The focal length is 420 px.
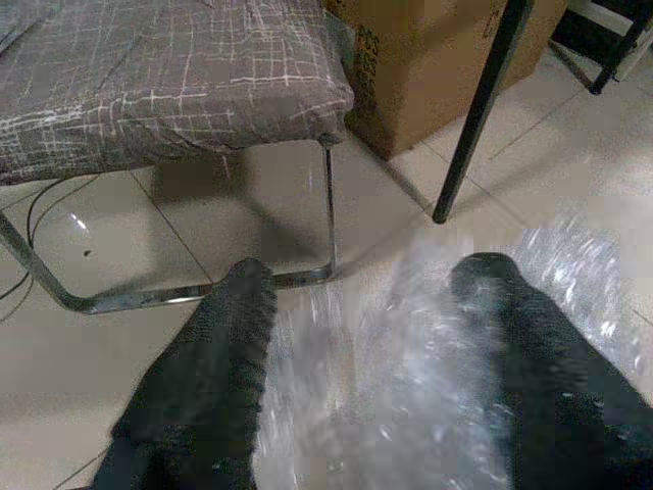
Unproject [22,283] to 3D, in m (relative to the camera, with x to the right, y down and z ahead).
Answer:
(-0.550, 0.069, 0.737)

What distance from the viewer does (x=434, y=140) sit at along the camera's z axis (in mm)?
922

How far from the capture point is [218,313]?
79 mm

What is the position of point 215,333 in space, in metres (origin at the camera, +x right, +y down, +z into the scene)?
(-0.020, 0.016, 0.073)

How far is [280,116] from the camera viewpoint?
0.406m

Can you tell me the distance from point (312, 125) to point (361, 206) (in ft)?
1.412

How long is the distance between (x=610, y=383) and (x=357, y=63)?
0.806 meters

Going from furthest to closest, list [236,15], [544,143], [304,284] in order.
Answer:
[544,143] > [304,284] > [236,15]

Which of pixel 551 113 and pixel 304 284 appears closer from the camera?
pixel 304 284

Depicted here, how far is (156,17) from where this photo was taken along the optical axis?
1.490 feet

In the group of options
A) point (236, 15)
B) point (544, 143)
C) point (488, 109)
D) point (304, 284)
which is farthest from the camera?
point (544, 143)

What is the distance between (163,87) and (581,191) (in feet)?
2.719

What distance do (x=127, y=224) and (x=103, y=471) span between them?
2.698ft

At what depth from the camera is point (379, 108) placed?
0.808 m

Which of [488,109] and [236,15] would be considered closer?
[236,15]

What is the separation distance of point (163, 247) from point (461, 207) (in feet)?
1.941

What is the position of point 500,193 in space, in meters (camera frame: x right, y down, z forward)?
(0.354, -0.107, 0.859)

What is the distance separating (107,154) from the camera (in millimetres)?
405

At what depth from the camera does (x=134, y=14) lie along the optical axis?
459mm

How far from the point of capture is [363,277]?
762 millimetres

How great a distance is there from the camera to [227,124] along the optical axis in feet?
1.318

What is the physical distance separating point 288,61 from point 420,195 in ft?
1.639
